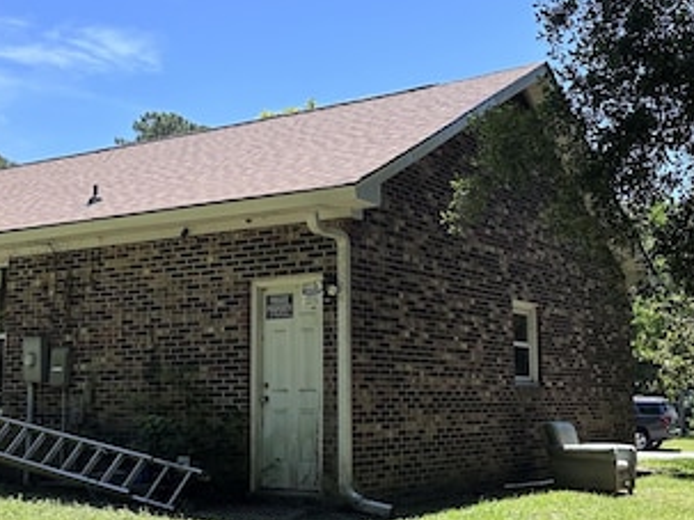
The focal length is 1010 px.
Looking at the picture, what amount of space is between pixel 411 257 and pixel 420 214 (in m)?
0.58

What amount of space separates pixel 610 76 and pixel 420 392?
15.1 ft

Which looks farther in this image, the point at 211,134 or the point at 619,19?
the point at 211,134

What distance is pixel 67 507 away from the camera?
32.3 feet

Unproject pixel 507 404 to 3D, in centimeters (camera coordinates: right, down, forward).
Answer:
(211, 190, 1325)

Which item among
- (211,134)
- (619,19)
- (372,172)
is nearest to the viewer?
(619,19)

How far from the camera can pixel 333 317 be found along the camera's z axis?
10203 millimetres

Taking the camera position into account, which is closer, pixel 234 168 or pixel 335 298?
pixel 335 298

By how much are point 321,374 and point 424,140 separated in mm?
2839

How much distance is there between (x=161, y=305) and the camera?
1137 centimetres

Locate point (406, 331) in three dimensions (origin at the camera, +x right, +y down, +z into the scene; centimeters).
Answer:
(66, 79, 1116)

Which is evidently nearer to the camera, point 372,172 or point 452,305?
point 372,172

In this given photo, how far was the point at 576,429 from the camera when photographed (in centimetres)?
1485

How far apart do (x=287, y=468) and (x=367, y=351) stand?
4.95 feet

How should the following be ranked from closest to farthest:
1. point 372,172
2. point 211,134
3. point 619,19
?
point 619,19
point 372,172
point 211,134

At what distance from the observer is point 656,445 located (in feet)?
94.2

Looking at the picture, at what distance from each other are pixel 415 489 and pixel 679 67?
557cm

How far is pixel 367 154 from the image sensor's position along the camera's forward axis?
11152 millimetres

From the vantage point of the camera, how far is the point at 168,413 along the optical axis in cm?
1110

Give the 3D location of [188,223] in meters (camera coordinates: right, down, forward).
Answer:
(-1.75, -0.40, 11.13)

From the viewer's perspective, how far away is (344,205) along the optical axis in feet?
32.8

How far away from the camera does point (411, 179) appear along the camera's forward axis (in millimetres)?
11452

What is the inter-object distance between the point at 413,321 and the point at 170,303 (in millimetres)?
2735
